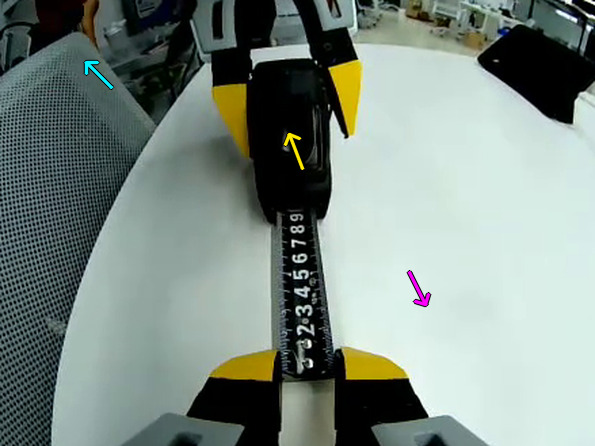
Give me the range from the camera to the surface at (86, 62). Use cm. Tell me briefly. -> Measured from the camera, the surface at (86, 62) is 21.6 cm away.
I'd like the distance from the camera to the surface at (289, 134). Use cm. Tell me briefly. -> The range from the camera to the surface at (289, 134) is 15.4 cm.
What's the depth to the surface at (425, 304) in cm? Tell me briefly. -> From the lens, the surface at (425, 304) is about 13.5 cm away.
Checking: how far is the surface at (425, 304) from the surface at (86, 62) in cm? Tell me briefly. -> The Euclidean distance from the surface at (425, 304) to the surface at (86, 62) measures 37.9 cm.
